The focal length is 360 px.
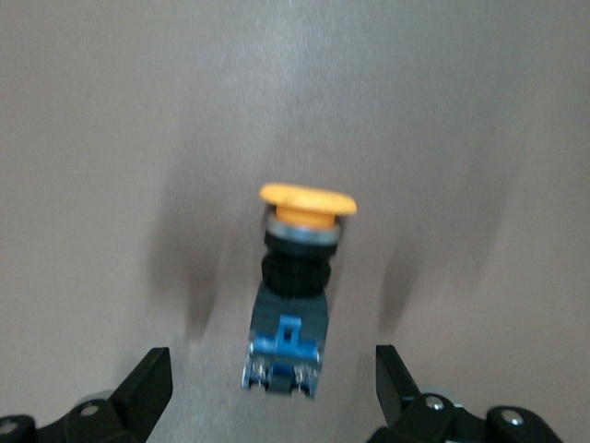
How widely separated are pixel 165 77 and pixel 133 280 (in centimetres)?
9.5

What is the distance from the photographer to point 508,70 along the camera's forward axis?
0.535 feet

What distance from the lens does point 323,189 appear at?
166 mm

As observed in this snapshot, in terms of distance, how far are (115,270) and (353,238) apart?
0.113 meters

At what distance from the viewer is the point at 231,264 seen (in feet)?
0.553

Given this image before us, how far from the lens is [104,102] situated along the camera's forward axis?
0.161 metres

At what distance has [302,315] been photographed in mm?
137

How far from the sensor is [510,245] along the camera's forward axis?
0.557ft

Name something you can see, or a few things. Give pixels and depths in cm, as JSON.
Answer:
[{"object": "yellow-capped button", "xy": [293, 291], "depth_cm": 13.6}]

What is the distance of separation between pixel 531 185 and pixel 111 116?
19.9 centimetres

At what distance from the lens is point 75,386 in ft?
0.563

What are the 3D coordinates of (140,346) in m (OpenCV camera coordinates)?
(-0.075, 0.059, 0.171)

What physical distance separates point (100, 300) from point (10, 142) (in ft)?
0.273

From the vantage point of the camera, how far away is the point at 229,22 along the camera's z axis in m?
0.160

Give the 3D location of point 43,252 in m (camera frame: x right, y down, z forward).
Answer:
(-0.119, 0.014, 0.166)
